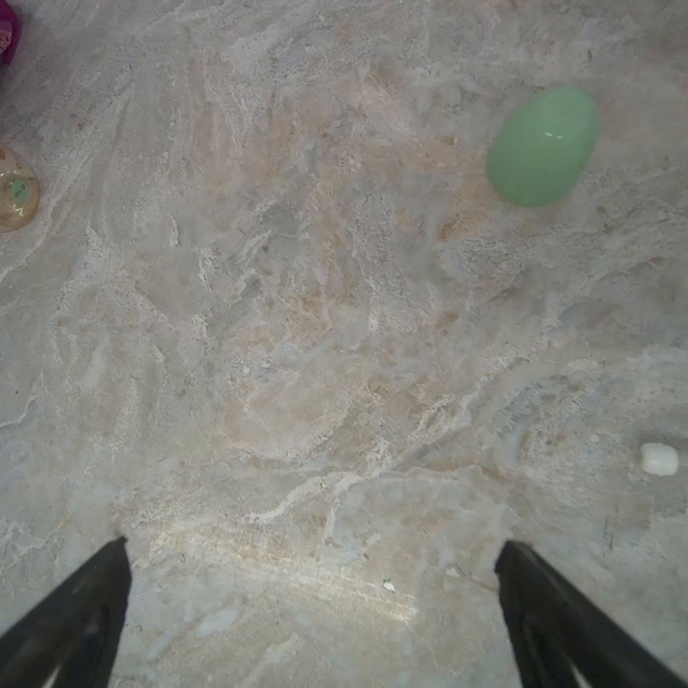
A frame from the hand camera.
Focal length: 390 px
Would the green dome cap go between two walls 4.3 cm apart?
Answer: no
Camera-to-green dome cap range?
Answer: 23 cm
